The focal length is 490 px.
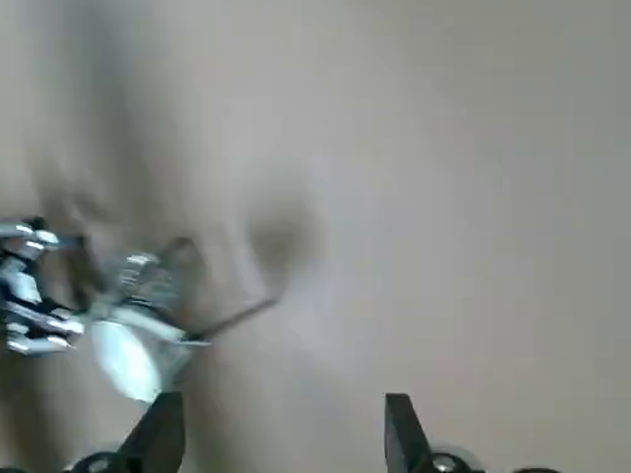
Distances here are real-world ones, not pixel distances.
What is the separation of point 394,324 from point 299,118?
8.10 inches

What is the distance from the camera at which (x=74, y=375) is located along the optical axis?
0.612 meters

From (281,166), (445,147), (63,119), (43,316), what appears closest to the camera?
(445,147)

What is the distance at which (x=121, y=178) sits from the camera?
509mm

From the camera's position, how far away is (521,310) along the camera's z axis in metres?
0.408

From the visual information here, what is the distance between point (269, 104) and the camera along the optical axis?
434mm

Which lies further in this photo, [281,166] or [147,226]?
[147,226]

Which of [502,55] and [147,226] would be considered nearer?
[502,55]

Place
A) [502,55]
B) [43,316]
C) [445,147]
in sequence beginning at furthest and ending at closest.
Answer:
[43,316] → [445,147] → [502,55]

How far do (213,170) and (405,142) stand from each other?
18.6 cm

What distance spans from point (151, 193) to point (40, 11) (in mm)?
213

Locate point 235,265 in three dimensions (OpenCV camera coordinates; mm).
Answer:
(-81, 29, 490)

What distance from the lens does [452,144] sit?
0.391 m

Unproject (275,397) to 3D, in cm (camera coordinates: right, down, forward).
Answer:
(-4.3, 17.2, 51.7)

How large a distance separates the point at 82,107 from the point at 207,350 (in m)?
0.289

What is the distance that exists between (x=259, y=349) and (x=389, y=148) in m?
0.248

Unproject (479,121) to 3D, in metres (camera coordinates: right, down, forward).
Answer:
(0.129, -0.090, 0.380)

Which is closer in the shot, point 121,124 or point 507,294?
point 507,294

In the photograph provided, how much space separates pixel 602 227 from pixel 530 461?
225 millimetres

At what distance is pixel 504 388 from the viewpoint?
1.412 feet

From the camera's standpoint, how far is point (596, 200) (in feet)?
1.206

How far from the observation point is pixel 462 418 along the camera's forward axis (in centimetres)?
45.2

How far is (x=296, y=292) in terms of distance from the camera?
474mm
